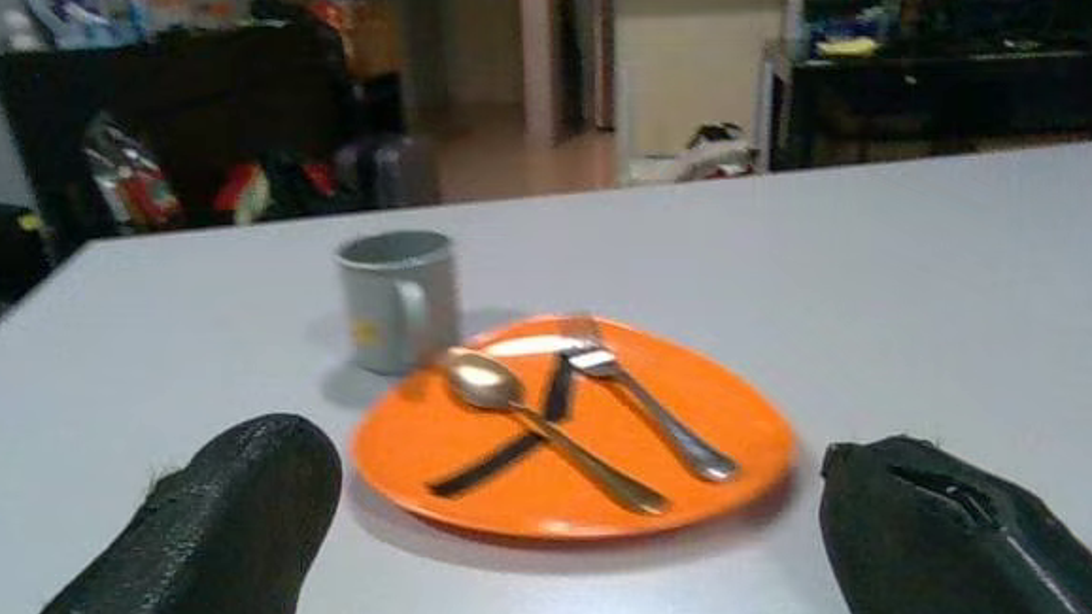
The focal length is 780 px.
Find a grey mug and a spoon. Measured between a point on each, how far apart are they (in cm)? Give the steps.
Grey mug: at (399, 299), depth ~ 45.2 cm
Spoon: at (528, 412), depth ~ 42.1 cm
Difference across the image ~ 9.9 cm
Depth difference = 45.2 - 42.1 = 3.1 cm
Distance = sqrt(difference across the image**2 + depth difference**2) = sqrt(9.9**2 + 3.1**2) = 10.4 cm
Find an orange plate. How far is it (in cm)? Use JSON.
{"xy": [737, 450], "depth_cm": 39.1}
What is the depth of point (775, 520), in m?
0.346
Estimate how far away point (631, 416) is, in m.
0.424
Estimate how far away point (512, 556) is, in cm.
33.7
